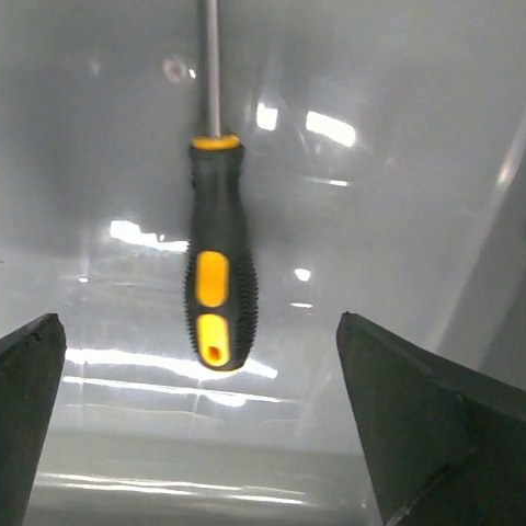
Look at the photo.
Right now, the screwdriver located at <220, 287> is 2 centimetres from the gripper tips.
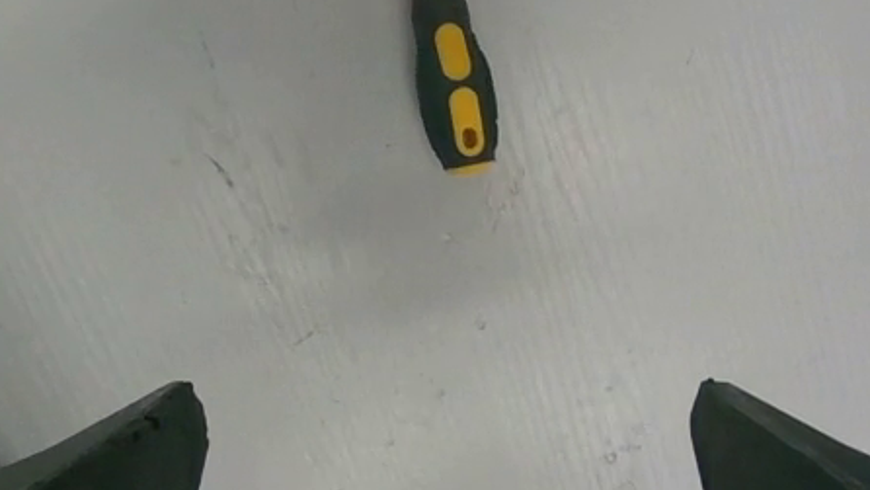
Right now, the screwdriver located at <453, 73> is 16 centimetres from the gripper tips.
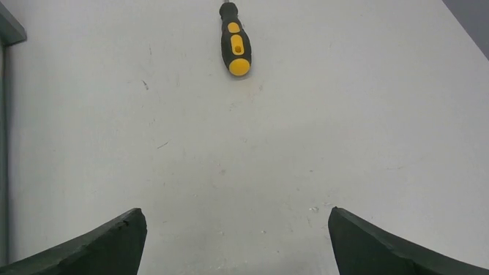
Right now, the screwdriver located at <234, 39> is 17 centimetres from the gripper tips.
